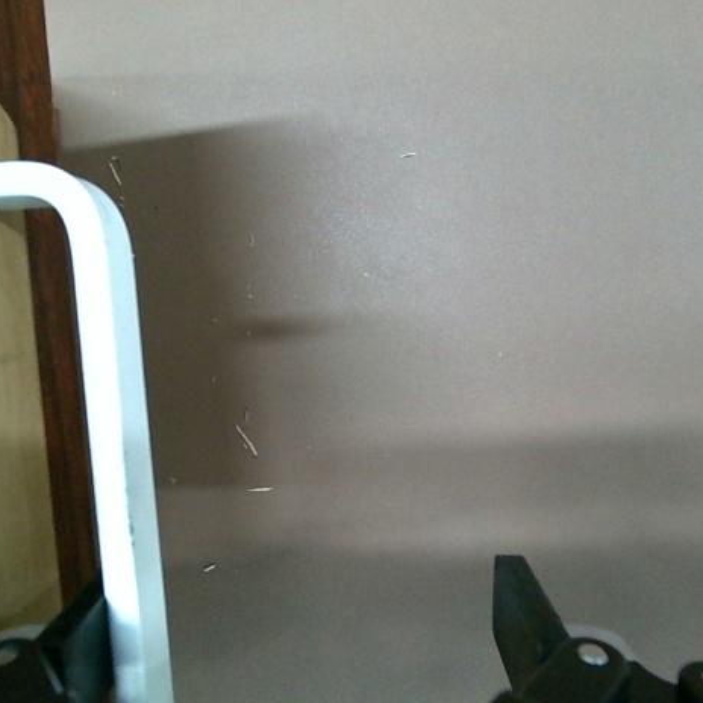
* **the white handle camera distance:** 12.6 centimetres.
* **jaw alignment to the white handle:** Left 6.5 centimetres / up 10.0 centimetres.
